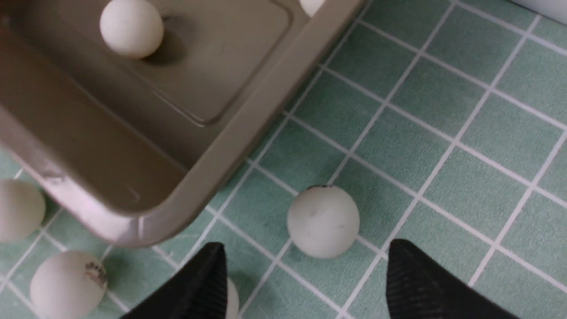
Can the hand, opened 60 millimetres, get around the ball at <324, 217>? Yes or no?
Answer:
yes
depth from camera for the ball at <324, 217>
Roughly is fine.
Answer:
Roughly 215 millimetres from the viewpoint.
